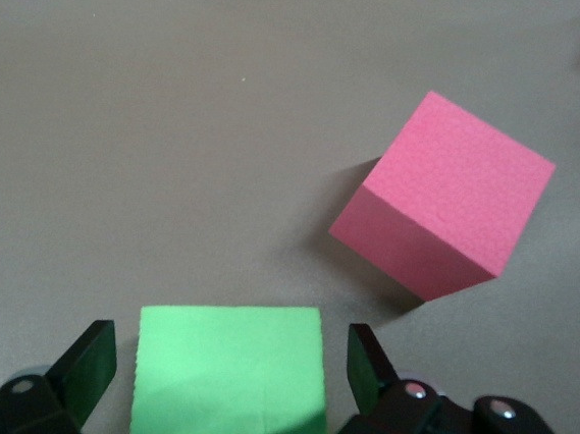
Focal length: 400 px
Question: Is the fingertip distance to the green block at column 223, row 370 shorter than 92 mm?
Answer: yes

